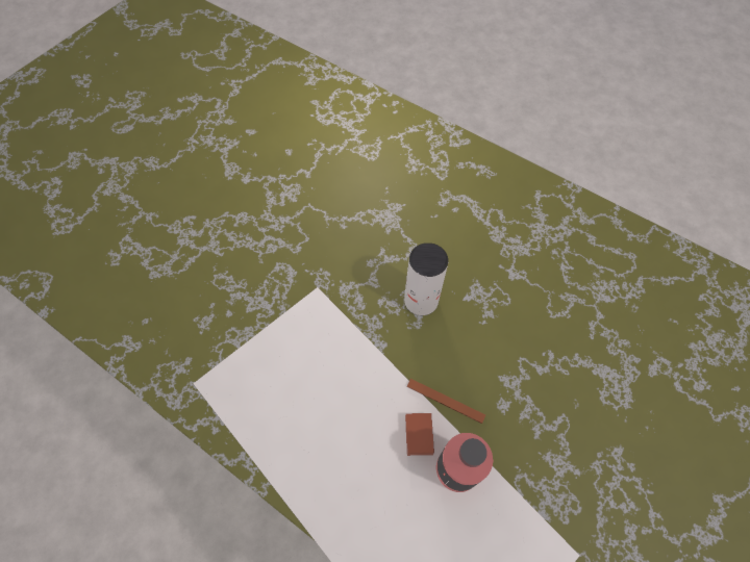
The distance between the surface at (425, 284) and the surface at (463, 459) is 235 mm.
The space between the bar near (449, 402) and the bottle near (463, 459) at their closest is 41 mm.
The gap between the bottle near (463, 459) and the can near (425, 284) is 198 mm.
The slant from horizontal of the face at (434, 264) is 1 deg.
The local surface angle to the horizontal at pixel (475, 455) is 0 deg.
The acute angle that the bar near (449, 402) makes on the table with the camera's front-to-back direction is 63 deg.
